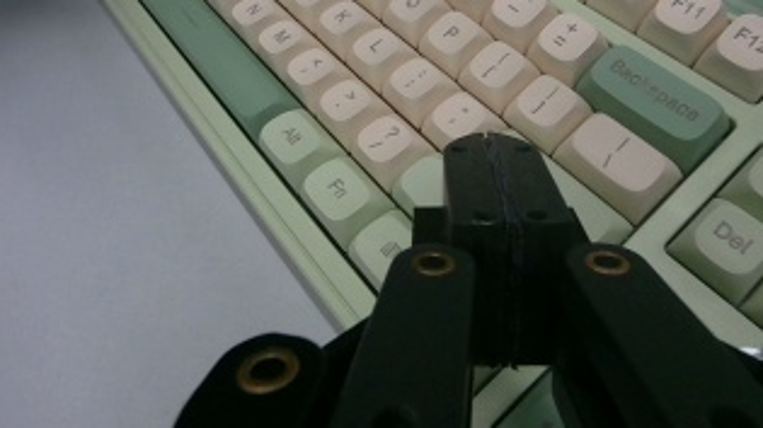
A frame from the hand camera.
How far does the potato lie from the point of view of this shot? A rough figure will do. I don't see the potato anywhere in the frame.
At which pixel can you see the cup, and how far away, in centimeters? I don't see the cup anywhere in the frame.
